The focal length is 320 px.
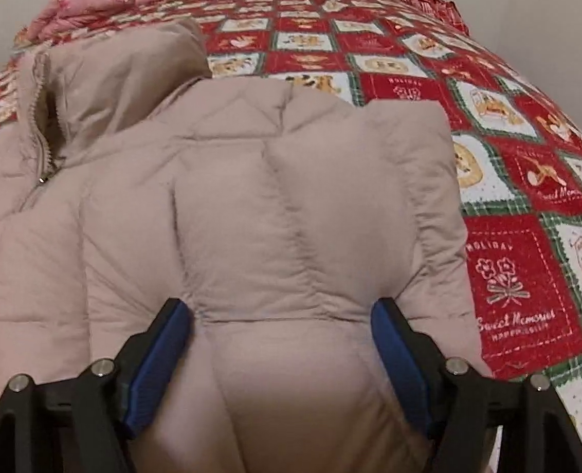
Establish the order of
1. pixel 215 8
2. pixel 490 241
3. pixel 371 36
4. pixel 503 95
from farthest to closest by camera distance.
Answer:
pixel 215 8, pixel 371 36, pixel 503 95, pixel 490 241

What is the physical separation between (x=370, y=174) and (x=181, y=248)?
73 mm

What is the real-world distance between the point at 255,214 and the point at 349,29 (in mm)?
433

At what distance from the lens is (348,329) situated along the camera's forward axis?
3.87 inches

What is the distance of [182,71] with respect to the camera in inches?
7.69

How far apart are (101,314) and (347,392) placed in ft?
0.292

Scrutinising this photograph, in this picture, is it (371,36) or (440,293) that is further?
(371,36)

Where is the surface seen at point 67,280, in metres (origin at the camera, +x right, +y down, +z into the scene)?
(-0.089, 0.019, 0.102)

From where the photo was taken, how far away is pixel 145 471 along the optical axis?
6.3 cm

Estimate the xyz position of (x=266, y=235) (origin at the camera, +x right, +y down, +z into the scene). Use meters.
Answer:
(-0.008, 0.000, 0.105)

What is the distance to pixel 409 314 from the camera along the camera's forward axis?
0.326ft

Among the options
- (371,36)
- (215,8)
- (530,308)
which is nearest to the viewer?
(530,308)

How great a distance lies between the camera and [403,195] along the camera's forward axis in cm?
11.0

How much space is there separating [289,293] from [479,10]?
70.03 inches

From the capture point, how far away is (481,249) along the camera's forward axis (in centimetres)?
14.4

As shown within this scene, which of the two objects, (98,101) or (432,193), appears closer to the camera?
(432,193)

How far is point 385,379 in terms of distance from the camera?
0.088 meters

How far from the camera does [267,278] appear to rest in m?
0.102

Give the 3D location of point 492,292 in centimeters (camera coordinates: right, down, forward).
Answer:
(9.7, 2.8, 12.8)

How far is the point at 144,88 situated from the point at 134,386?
189mm

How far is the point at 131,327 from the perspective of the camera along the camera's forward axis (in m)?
0.096

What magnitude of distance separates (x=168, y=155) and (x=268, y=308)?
0.340 feet
